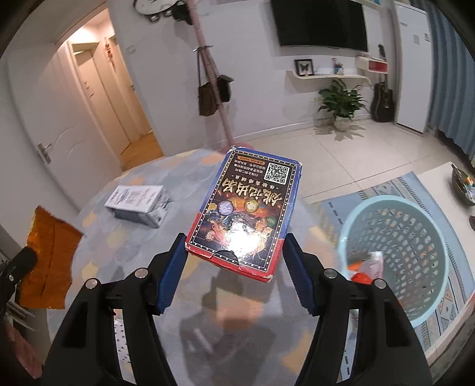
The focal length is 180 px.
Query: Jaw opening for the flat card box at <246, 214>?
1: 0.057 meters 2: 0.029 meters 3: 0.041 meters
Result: 1
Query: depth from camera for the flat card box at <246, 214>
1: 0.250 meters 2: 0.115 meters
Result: 2
